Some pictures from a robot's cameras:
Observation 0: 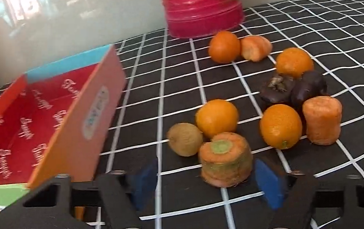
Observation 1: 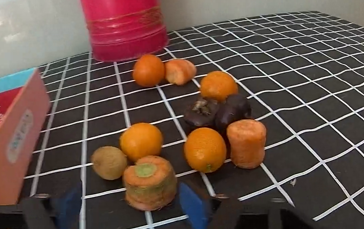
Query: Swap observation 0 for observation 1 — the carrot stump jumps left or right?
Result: Left
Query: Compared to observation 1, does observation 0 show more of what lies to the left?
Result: Yes
